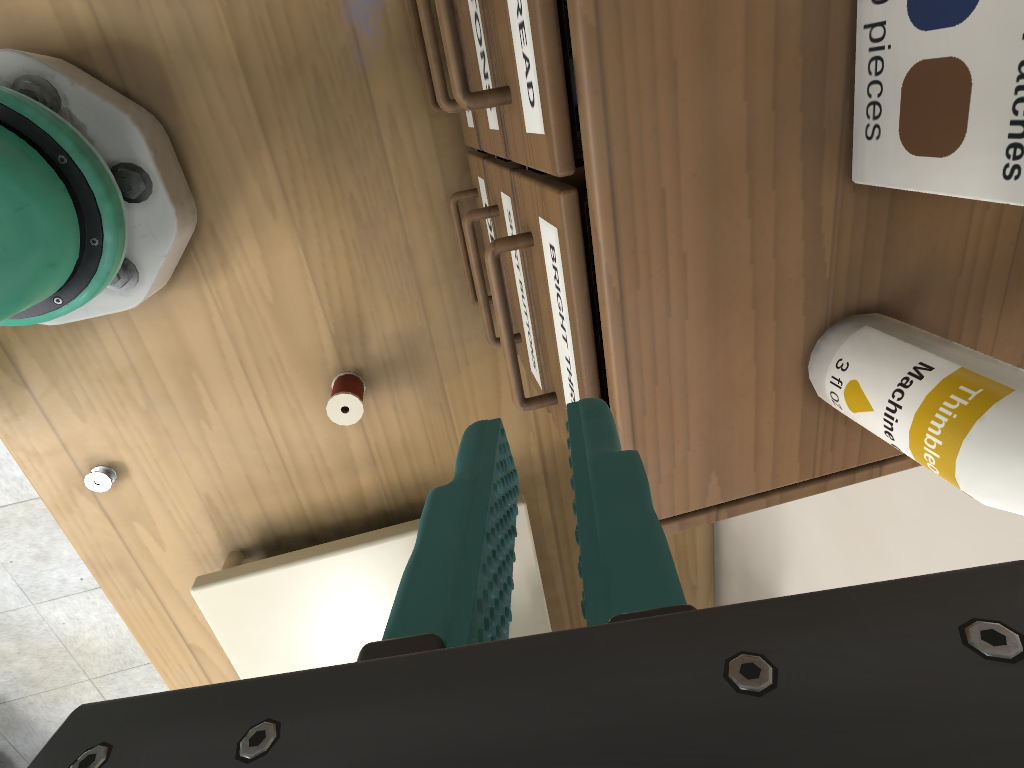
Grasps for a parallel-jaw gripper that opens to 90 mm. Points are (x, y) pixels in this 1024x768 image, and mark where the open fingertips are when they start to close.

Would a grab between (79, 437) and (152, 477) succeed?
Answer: No

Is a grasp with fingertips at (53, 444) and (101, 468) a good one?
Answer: No

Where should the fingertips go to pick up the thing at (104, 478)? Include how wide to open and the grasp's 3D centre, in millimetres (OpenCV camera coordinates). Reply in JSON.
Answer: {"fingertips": [[79, 463], [125, 487]], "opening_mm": 41, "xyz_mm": [-362, 81, 504]}

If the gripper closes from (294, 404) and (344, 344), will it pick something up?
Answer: No

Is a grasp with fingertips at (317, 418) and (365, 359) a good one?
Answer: Yes

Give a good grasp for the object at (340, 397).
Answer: [[317, 389], [377, 397]]

